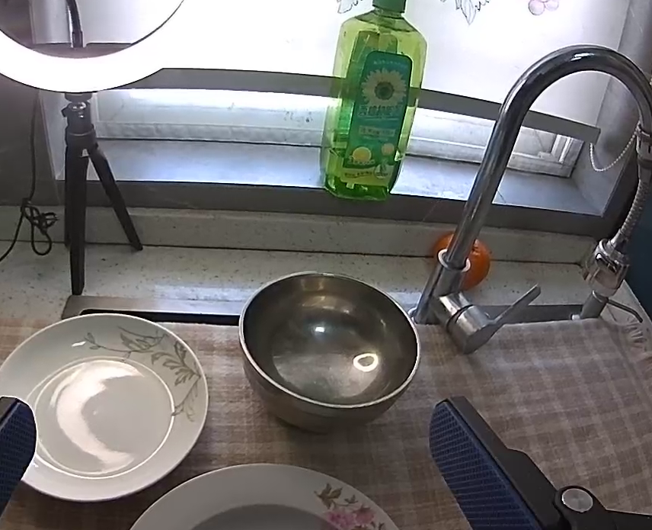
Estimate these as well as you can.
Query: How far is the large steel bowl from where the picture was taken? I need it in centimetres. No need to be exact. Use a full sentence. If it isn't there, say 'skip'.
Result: The z-distance from the camera to the large steel bowl is 40 cm.
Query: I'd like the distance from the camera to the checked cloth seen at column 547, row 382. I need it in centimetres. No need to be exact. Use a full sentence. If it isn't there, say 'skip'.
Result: The checked cloth seen at column 547, row 382 lies at roughly 45 cm from the camera.
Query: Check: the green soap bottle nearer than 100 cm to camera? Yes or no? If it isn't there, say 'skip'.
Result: yes
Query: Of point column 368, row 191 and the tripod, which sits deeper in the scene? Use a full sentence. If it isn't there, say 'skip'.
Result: Of point column 368, row 191 and the tripod, the one sitting further away is point column 368, row 191.
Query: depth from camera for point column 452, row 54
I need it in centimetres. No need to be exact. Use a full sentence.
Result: Point column 452, row 54 lies at roughly 54 cm from the camera.
